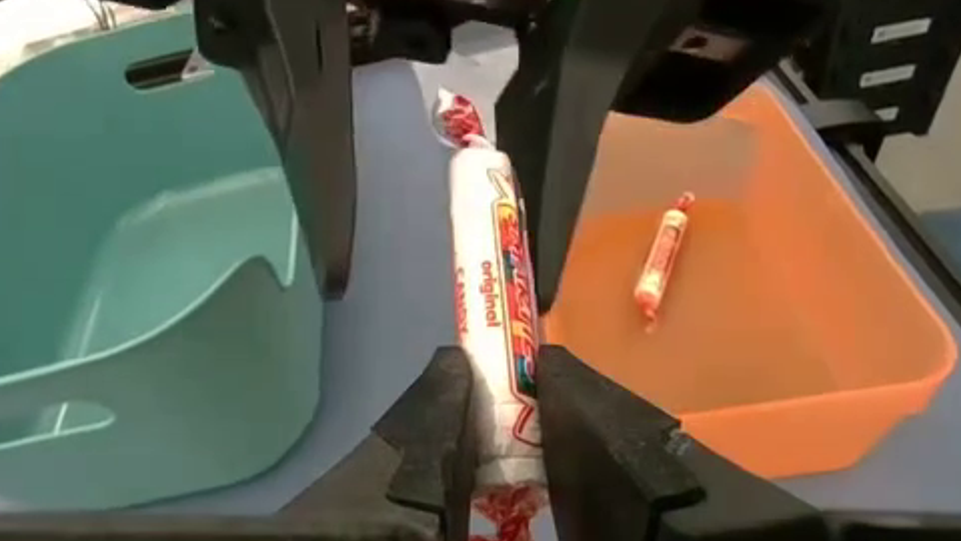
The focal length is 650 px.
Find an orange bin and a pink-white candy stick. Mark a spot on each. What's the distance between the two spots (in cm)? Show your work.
Orange bin: pixel (799, 329), depth ≈ 29.0 cm
Pink-white candy stick: pixel (479, 253), depth ≈ 11.3 cm
Gap in the image plane ≈ 15.7 cm
Depth gap = 29.0 - 11.3 = 17.7 cm
Distance = √(gap in the image plane² + depth gap²) = √(15.7² + 17.7²) = 23.7 cm
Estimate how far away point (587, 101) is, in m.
0.14
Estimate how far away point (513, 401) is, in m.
0.10
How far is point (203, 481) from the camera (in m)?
0.28
